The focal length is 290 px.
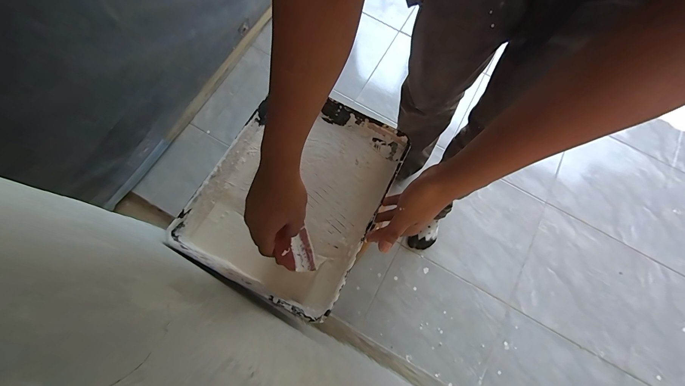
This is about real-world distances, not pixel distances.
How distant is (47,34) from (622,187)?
1661 millimetres

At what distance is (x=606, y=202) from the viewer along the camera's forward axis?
1.042m

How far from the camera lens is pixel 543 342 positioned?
904 millimetres

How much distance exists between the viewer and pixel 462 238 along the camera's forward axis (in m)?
1.005

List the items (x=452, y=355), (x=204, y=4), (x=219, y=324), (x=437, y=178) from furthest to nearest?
1. (x=452, y=355)
2. (x=204, y=4)
3. (x=437, y=178)
4. (x=219, y=324)

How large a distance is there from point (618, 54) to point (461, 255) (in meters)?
0.808

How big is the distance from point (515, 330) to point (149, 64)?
1267 millimetres

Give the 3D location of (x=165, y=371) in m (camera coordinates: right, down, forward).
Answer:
(-0.088, 0.089, 0.144)

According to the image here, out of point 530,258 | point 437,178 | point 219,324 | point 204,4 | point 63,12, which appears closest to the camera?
point 219,324

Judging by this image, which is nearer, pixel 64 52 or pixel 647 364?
pixel 64 52

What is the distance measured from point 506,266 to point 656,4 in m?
0.873

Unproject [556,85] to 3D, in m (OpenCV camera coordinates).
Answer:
(0.216, -0.108, 0.293)

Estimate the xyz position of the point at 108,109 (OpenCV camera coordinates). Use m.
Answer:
(-0.537, -0.192, 0.666)

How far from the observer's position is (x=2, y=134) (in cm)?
49.3

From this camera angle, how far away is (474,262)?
96.1 cm

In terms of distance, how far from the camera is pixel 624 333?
3.027 ft

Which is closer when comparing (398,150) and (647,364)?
(398,150)

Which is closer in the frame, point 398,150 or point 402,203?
point 402,203

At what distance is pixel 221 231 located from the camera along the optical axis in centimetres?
50.4

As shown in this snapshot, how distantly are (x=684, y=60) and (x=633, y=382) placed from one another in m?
1.115

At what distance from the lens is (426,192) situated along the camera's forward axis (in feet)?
1.171

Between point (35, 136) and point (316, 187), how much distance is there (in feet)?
1.786

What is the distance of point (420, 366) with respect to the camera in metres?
0.862
